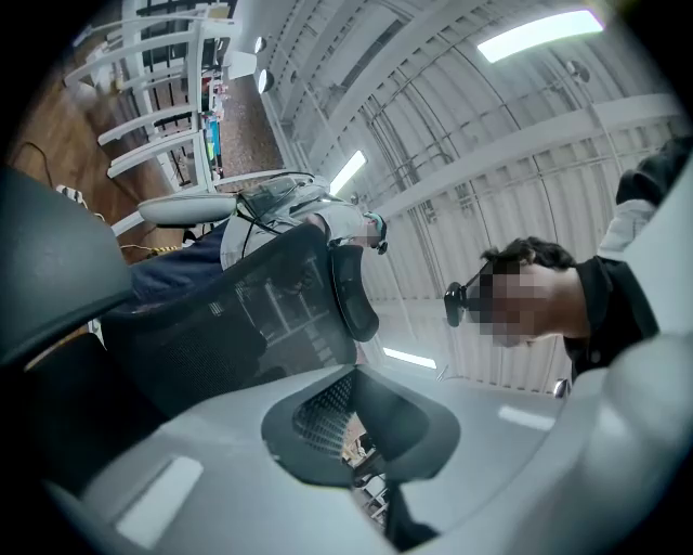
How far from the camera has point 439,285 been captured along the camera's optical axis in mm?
2149

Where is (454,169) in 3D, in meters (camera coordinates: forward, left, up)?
(1.198, -0.963, 1.017)

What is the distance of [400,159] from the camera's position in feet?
5.926

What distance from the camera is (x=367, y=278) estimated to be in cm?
329.6

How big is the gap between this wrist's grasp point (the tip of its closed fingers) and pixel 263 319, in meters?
0.284

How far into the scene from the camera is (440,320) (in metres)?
2.315

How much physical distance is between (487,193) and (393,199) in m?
1.052

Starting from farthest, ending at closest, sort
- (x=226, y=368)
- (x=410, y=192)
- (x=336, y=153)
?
(x=336, y=153)
(x=410, y=192)
(x=226, y=368)

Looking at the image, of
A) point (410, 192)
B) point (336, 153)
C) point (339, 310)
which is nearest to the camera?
point (339, 310)

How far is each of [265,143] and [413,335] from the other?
4.898 metres

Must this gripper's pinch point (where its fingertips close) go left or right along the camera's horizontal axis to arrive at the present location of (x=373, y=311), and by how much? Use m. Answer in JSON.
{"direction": "right", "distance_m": 0.080}

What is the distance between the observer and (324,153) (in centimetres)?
270.7

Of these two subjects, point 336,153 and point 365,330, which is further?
point 336,153

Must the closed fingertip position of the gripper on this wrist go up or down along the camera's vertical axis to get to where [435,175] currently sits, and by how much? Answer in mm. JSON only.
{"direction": "up", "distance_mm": 1083}

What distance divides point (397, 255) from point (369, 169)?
140.4cm

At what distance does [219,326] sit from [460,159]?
1.900 meters

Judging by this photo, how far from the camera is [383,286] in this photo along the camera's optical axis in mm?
3040

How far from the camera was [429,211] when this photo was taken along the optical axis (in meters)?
1.849

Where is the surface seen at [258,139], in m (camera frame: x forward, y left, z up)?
(2.704, 2.054, 3.132)

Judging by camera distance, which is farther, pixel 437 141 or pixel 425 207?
pixel 425 207

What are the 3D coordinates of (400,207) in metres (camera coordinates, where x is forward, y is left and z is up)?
(1.828, -0.599, 0.862)

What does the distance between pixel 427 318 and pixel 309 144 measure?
4015 mm

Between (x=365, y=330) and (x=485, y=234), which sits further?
(x=485, y=234)

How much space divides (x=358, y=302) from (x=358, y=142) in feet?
8.876

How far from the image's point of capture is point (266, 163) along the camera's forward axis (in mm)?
2798

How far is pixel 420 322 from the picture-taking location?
2649 millimetres

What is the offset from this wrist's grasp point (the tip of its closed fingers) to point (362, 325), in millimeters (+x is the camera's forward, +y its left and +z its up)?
(437, -33, -106)
